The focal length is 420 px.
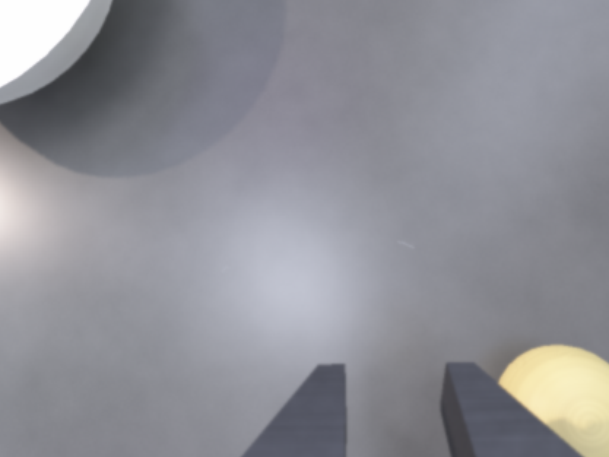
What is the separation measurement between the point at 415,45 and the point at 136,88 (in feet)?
0.433

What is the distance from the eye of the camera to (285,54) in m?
0.206

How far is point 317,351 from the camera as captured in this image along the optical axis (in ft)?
0.557

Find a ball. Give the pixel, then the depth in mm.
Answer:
(577, 402), 108 mm

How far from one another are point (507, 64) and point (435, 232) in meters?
0.080

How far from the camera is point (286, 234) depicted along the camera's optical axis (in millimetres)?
185

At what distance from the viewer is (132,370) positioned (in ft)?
0.609

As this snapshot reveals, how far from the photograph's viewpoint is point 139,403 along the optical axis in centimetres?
18.1

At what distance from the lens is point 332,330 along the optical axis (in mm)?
170

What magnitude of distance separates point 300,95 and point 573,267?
5.44 inches

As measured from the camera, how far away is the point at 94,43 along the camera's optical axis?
0.231 metres

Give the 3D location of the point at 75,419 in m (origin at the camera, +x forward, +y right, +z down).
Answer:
(0.186, -0.097, 0.083)

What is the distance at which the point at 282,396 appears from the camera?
16.8 cm

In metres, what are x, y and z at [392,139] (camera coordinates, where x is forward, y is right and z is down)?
(0.185, 0.039, -0.038)
